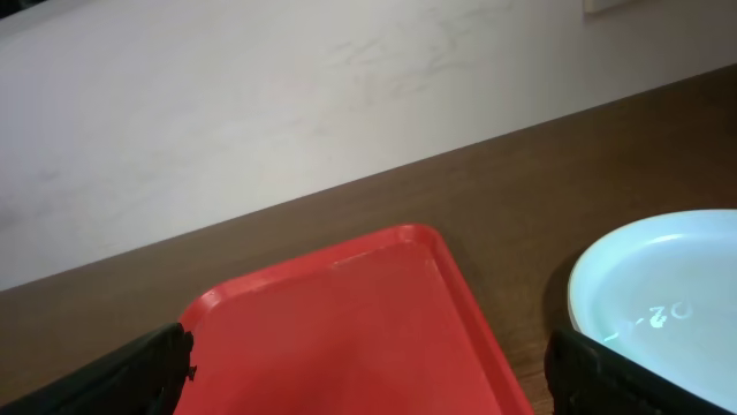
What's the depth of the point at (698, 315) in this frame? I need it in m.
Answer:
0.248 metres
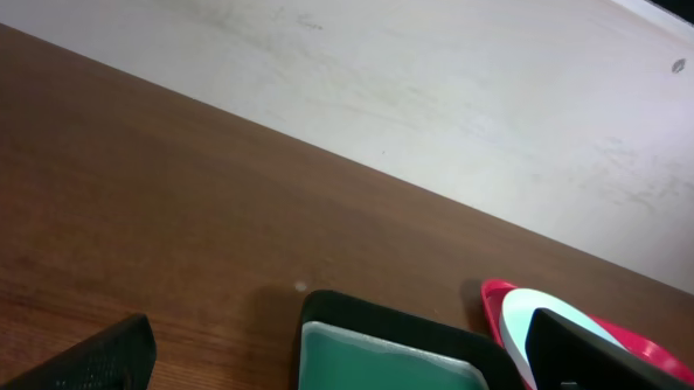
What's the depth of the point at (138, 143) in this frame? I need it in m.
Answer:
0.428 metres
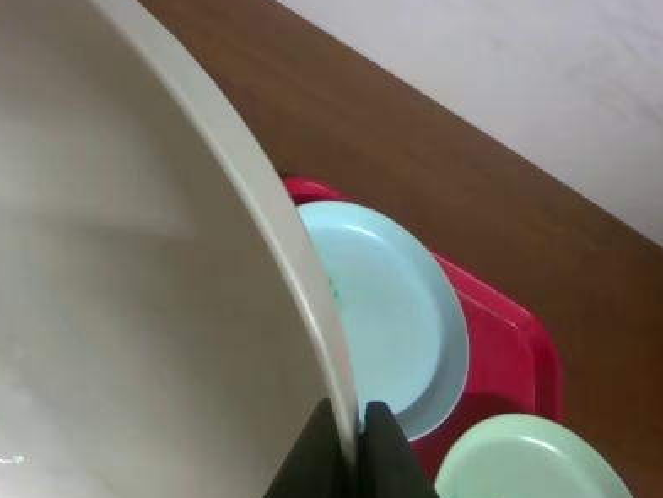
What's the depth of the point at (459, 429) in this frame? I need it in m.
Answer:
0.415 metres
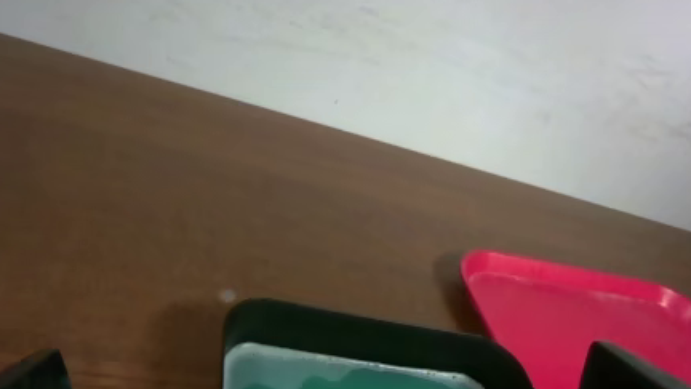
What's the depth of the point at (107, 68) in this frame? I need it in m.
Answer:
0.568 metres
